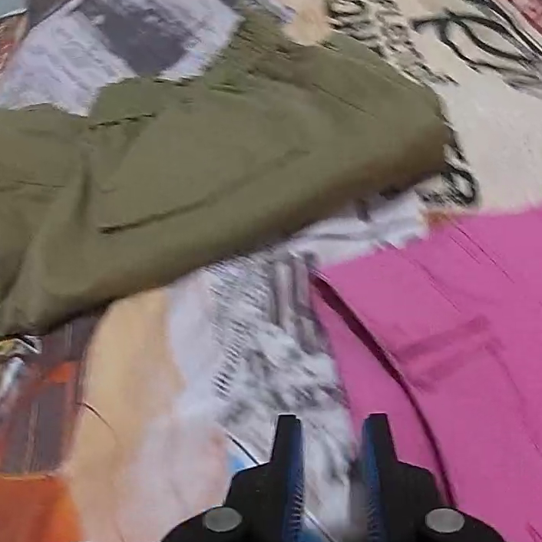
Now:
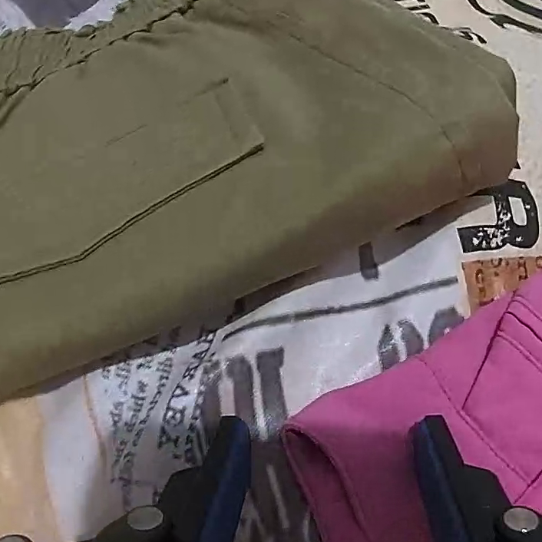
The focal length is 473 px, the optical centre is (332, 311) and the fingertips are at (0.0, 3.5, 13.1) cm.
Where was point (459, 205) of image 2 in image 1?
[421, 180]
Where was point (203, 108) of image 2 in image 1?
[267, 130]
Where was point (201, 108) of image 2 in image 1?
[266, 130]
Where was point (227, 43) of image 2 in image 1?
[281, 92]
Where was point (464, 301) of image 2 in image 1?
[424, 232]
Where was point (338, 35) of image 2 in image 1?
[348, 88]
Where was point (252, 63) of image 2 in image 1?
[297, 104]
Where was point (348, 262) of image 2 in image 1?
[352, 211]
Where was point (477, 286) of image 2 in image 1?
[434, 224]
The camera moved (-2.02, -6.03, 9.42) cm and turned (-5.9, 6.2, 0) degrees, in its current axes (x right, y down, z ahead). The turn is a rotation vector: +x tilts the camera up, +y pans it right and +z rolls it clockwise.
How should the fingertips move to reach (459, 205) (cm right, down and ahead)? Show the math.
In image 1: (421, 180)
Lens distortion: small
Without the rotation = (421, 180) rotated by (5.9, -6.2, 0) degrees = (371, 128)
Shift in x = 371 - 459 = -88 px
Pixels from centre = 371 - 332 = 39 px
Depth = (focal length · move right - pixels from centre · move ahead) / shift = (473 · (-2.02) - 39 · 9.42) / (-88) = (-955.46 - 367.38) / (-88) = -1322.84 / (-88) = 15.0 cm
Right of the camera ≈ 4.2 cm
Down from the camera ≈ -3.5 cm
Offset = (right, down, depth) - fingertips = (4.2, -3.5, 15.0) - (0.0, 3.5, 13.1) = (4.2, -7.0, 1.9) cm
Is that point where the fingertips would close? no
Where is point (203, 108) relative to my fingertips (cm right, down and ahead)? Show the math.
In image 1: (267, 130)
Lens distortion: noticeable, but triangulation still works here
Without the rotation = (267, 130) rotated by (5.9, -6.2, 0) degrees = (209, 67)
Shift in y = 67 - 108 = -41 px
Pixels from centre = 67 - 311 = -244 px
Depth = (focal length · move down - pixels from centre · move ahead) / shift = (473 · (-6.03) - (-244) · 9.42) / (-41) = (-2852.19 - (-2298.48)) / (-41) = -553.71 / (-41) = 13.5 cm
Right of the camera ≈ -4.0 cm
Down from the camera ≈ -6.3 cm
Offset = (right, down, depth) - fingertips = (-4.0, -6.3, 13.5) - (0.0, 3.5, 13.1) = (-4.0, -9.8, 0.4) cm
Is that point where the fingertips would close? no
